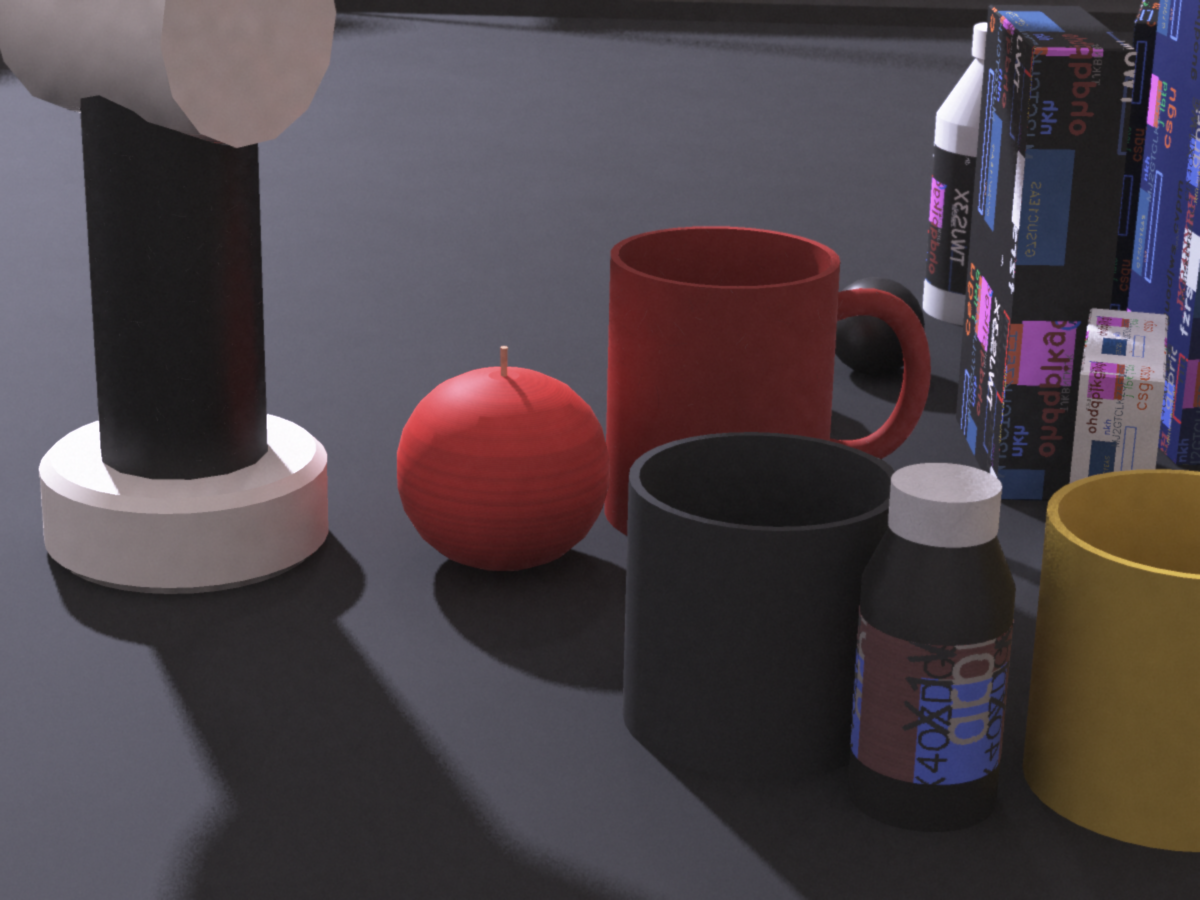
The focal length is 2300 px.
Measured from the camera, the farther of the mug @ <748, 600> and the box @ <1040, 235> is the box.
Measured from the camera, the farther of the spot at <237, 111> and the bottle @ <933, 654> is the spot at <237, 111>.
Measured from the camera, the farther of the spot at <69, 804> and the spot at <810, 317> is the spot at <810, 317>.
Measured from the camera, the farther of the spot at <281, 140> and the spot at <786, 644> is the spot at <281, 140>.
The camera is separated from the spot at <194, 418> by 78.0 cm.
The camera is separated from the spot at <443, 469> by 77.2 cm.
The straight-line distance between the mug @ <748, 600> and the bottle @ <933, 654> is 5.7 cm.
